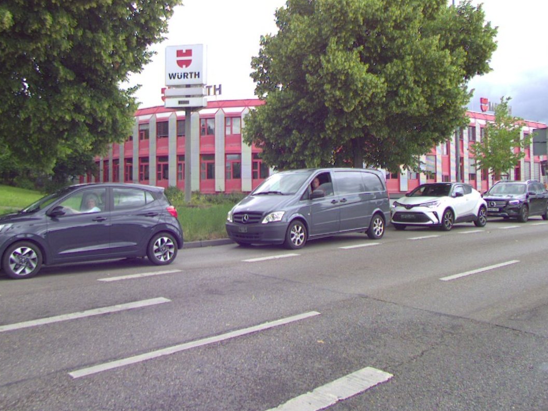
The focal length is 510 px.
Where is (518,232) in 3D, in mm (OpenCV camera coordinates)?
(6776, 698, 15460)

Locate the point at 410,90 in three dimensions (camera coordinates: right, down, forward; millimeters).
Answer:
(4422, -3636, 17359)

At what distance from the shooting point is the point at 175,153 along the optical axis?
135ft

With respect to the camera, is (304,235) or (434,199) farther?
(434,199)

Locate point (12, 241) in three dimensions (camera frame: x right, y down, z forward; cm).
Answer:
(-411, 56, 769)

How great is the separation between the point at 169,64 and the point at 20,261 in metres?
20.5

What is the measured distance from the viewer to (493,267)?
9162mm

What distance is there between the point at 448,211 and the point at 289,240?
7.34 meters

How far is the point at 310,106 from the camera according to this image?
715 inches

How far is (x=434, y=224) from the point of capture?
1671 cm

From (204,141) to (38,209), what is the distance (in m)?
32.7

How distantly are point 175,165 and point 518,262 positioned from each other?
33880mm

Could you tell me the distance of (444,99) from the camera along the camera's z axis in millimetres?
17944

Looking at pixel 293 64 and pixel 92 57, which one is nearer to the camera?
pixel 92 57

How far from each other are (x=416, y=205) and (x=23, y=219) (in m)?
12.3

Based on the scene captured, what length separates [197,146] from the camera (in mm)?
40439

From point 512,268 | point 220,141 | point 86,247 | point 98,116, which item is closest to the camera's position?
point 86,247

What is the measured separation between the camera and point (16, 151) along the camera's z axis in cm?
1352

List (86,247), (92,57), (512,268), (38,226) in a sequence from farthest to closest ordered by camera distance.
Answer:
1. (92,57)
2. (512,268)
3. (86,247)
4. (38,226)

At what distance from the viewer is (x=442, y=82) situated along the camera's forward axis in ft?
57.6

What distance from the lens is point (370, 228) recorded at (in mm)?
13903

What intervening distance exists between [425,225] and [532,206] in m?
5.88

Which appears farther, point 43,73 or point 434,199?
point 434,199
